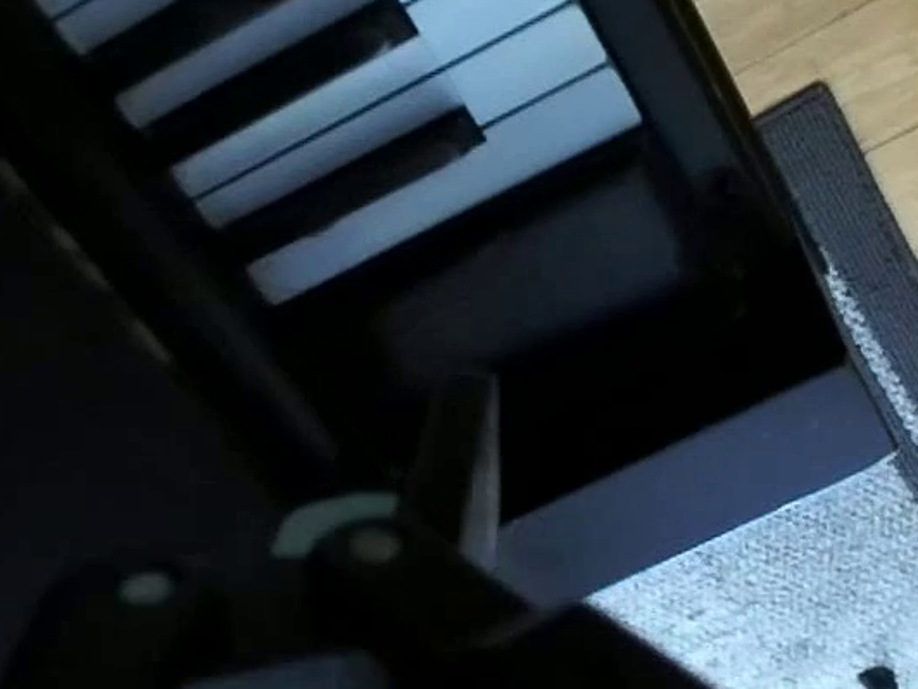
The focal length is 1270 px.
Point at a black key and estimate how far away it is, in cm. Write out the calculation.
Pixel: (425, 149)
Endpoints: (236, 246), (476, 123)
Size in the image = √((476 - 236)² + (246 - 123)²) = 270 px
Actual size ≈ 9.5 cm
Distance from the camera = focal length × actual size / size in the image = 1270 × 9.5 / 270 = 44.7 cm
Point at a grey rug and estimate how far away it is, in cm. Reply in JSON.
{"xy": [908, 572], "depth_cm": 147.9}
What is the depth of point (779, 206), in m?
0.46
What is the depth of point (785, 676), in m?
1.53
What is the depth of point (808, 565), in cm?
145.7
